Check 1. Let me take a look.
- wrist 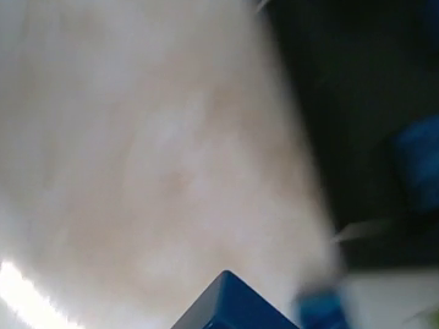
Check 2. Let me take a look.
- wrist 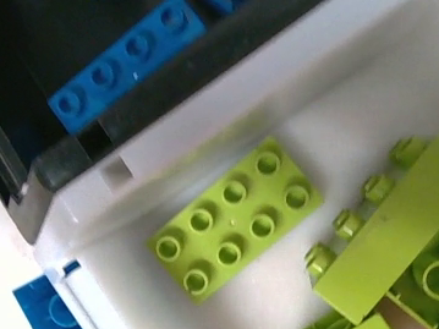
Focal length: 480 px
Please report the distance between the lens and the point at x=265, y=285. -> 0.191 meters.
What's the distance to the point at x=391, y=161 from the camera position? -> 0.184 meters.
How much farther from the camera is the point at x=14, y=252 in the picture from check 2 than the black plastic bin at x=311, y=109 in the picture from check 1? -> 0.033 meters.
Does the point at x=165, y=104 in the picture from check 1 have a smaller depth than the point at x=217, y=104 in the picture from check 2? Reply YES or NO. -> NO.
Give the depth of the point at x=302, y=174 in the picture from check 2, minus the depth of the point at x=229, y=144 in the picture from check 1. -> -0.031 meters.
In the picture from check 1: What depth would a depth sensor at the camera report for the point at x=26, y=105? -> 0.216 meters.
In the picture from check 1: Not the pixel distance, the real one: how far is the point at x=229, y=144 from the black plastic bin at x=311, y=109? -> 0.046 meters.
